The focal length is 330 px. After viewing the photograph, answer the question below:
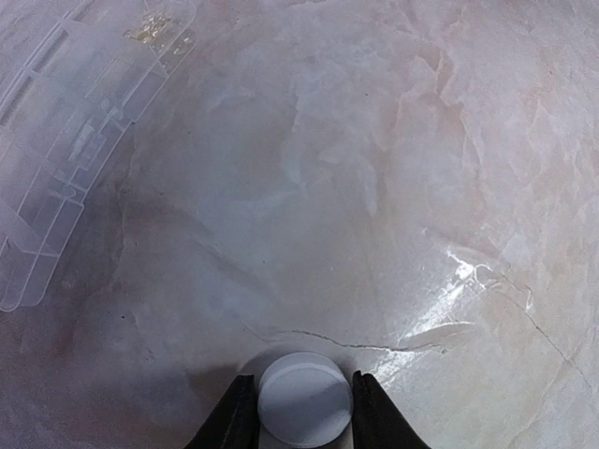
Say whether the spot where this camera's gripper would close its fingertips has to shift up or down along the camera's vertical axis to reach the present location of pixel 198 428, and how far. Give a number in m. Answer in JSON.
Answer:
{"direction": "down", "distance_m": 0.018}

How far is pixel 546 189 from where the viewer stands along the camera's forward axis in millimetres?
113

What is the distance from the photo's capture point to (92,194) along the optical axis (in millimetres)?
102

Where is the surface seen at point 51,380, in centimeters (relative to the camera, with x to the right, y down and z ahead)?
(-9.5, 5.9, 9.1)

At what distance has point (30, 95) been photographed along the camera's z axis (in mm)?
106

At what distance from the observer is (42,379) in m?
0.091

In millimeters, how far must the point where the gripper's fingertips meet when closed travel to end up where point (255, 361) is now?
18

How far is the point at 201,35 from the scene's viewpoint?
0.372 ft

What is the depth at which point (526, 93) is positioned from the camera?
0.120 m

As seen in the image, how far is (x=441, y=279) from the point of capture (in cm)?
10.5

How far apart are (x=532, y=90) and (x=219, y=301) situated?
0.531 feet

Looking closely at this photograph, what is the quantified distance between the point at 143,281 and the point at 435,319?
9.8 centimetres

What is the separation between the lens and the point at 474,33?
123mm

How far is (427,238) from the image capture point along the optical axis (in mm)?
107

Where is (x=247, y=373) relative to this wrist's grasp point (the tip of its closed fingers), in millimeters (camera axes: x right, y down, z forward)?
(-18, -3, 3)

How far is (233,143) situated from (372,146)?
0.047 meters

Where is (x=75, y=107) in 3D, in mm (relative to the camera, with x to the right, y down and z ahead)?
(-91, -48, 106)

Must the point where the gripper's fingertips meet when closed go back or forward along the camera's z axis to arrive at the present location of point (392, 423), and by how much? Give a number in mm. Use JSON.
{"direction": "back", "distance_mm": 30}

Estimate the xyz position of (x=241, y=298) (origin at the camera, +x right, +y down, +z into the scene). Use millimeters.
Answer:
(-19, 23, 101)

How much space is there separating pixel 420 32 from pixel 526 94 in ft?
0.187

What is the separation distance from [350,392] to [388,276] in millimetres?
39

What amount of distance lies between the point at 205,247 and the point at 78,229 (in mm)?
50
